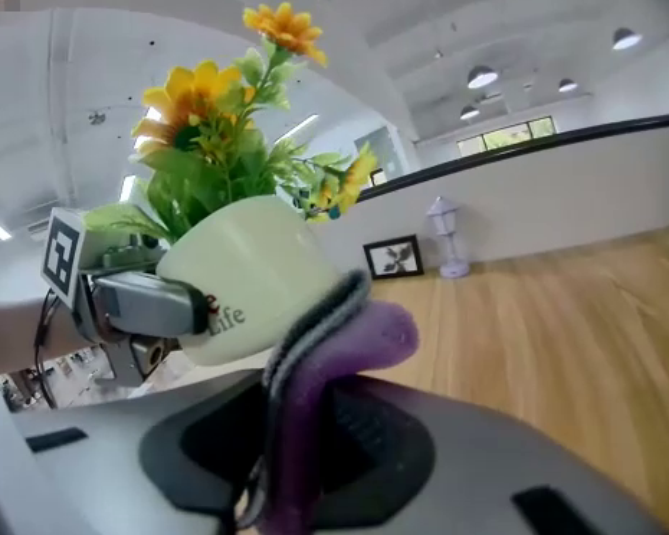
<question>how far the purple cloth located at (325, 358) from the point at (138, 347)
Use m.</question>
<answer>Roughly 0.133 m in a straight line.</answer>
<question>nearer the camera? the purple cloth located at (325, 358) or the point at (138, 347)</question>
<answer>The purple cloth located at (325, 358) sits closer.</answer>
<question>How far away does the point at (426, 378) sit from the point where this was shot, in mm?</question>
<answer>About 275 mm from the camera.</answer>
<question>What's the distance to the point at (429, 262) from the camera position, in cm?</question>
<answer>I'd estimate 60.0 cm.</answer>
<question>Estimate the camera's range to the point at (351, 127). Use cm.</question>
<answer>Its depth is about 443.3 cm.</answer>
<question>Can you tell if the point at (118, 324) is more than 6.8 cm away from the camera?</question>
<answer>yep</answer>
